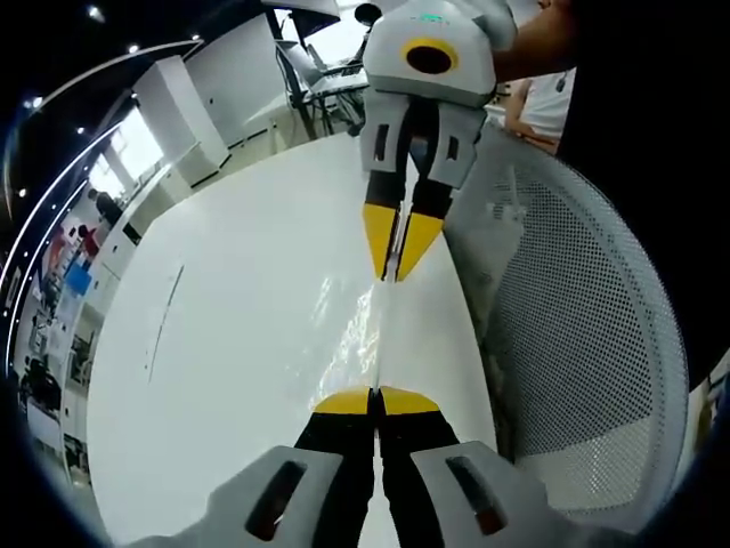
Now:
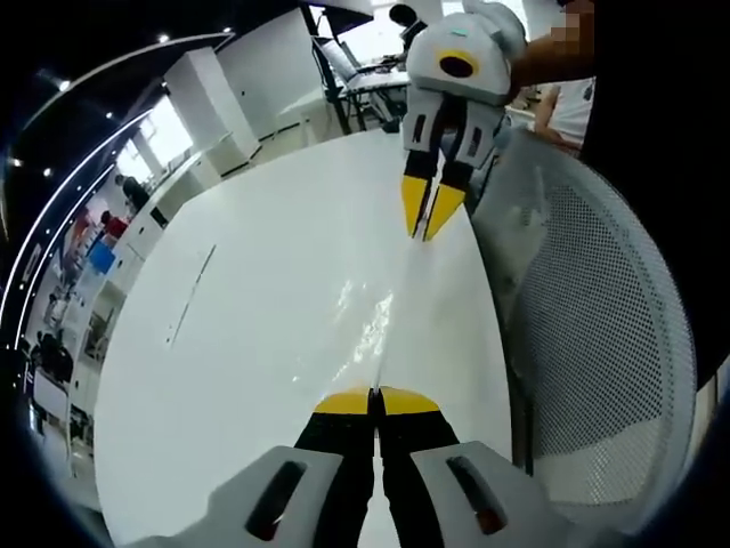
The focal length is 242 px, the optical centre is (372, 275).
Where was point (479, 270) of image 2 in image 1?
[453, 273]
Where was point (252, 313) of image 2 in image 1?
[226, 332]
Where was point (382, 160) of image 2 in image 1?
[348, 166]
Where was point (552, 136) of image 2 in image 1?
[524, 130]
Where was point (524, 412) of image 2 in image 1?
[510, 415]
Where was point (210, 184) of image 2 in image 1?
[181, 197]
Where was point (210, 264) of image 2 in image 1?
[182, 282]
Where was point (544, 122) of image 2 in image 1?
[515, 116]
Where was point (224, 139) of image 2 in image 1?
[192, 149]
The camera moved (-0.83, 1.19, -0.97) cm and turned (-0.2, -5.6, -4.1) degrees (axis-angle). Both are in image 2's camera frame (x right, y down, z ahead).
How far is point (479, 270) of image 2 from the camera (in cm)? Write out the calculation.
Same point in image 1: (453, 273)
Lens distortion: too large to triangulate
Depth by eye ≈ 29.9 cm
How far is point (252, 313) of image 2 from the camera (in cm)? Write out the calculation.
Same point in image 1: (226, 332)
Lens distortion: too large to triangulate
Depth by eye ≈ 35.9 cm
